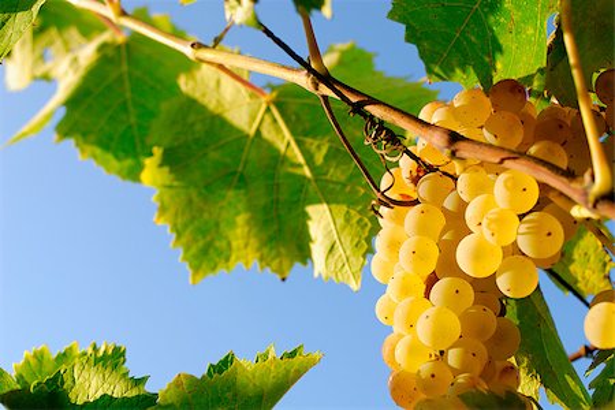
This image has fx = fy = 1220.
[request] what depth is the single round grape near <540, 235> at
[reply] 37.2 centimetres or so.
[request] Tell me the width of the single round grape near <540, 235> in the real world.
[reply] Roughly 1.4 centimetres.
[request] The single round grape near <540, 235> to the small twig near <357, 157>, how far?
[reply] I'd say 8.9 centimetres.
